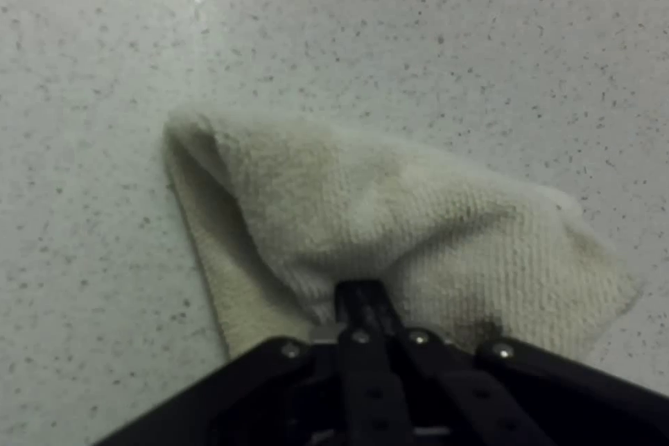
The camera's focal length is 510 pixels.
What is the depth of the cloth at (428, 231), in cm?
15.5
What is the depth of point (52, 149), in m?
0.157
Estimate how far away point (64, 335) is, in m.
0.158
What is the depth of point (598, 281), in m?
0.151
